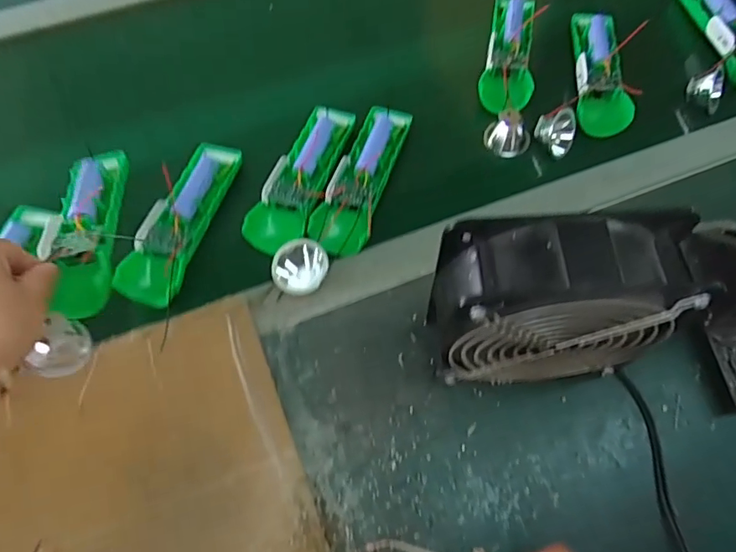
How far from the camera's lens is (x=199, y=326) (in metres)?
0.399

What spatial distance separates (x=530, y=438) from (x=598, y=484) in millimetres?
56

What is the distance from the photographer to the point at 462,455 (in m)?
0.356

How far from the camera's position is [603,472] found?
347 millimetres

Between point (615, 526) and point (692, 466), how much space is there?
73 millimetres

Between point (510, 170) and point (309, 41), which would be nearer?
point (510, 170)

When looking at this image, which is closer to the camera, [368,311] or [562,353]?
[562,353]

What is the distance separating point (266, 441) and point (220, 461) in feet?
0.115

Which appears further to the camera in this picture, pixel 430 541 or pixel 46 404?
pixel 46 404

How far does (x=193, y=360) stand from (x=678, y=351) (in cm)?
37.6

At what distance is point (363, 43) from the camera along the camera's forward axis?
0.591 meters

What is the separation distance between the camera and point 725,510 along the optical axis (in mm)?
325

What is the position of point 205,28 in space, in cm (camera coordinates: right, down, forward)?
(-17.7, -26.8, 59.7)

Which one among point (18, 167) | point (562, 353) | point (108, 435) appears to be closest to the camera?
point (562, 353)

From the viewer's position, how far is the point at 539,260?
0.268m

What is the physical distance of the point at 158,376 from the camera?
1.254ft

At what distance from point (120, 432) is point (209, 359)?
81 mm

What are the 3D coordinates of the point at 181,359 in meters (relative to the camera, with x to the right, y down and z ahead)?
(-0.142, 0.066, 0.387)

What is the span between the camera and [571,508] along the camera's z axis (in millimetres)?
335

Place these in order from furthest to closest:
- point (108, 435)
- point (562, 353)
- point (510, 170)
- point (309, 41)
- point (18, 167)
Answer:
point (18, 167)
point (309, 41)
point (510, 170)
point (108, 435)
point (562, 353)

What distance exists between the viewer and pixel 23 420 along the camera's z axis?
0.365 metres

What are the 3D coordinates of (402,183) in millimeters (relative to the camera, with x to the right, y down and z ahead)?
(43, -106, 613)

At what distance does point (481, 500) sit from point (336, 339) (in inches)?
6.43
